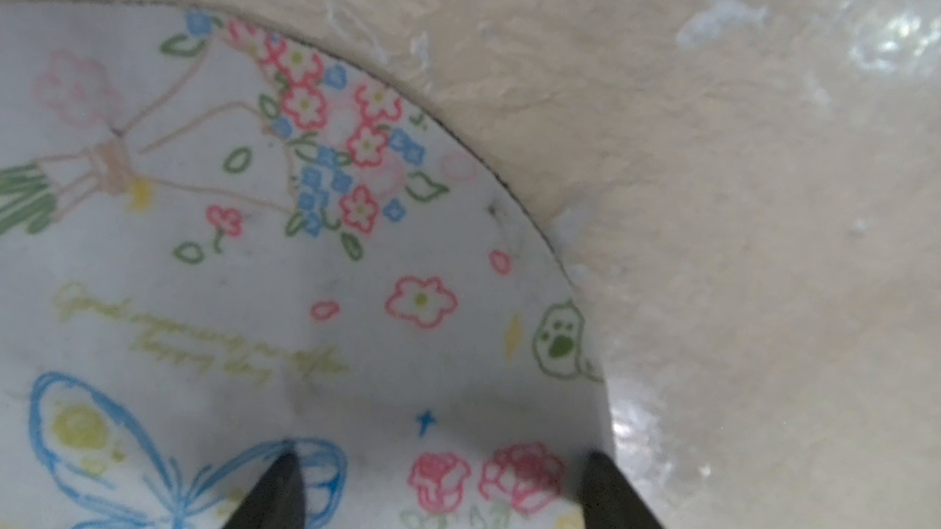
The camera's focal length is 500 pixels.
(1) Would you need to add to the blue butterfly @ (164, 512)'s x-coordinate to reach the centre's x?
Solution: Yes.
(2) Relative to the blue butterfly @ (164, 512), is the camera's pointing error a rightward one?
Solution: Yes.
